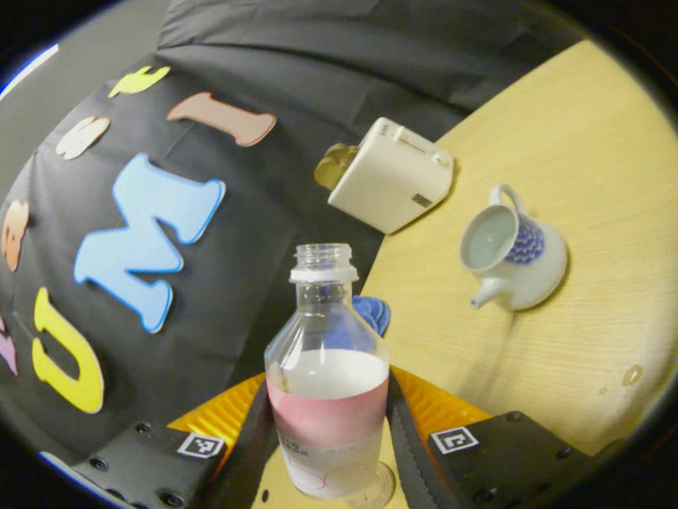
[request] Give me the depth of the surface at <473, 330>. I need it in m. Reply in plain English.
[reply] From the viewpoint of this photo, the surface at <473, 330> is 0.236 m away.
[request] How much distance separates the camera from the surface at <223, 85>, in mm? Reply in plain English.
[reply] The camera sees the surface at <223, 85> at a depth of 584 mm.
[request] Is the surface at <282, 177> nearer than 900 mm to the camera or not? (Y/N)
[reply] Y
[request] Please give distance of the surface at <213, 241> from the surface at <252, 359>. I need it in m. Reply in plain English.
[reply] The actual distance between the surface at <213, 241> and the surface at <252, 359> is close to 0.287 m.
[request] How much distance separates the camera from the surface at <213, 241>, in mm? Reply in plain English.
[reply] Measured from the camera, the surface at <213, 241> is 482 mm away.
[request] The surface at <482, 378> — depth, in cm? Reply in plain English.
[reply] Looking through the camera, the surface at <482, 378> is about 18.2 cm away.
